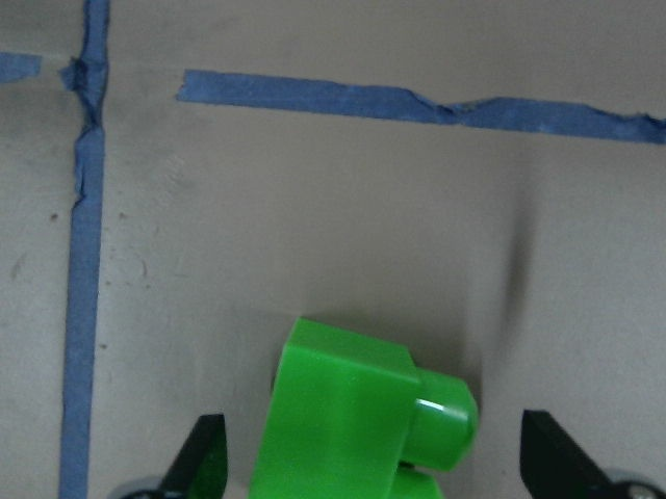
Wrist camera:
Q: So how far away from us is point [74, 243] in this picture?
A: 0.159 m
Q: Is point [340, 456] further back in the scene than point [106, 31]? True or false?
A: false
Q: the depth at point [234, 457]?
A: 0.164 m
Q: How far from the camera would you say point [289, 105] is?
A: 0.153 m
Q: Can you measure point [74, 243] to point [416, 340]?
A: 0.117 m
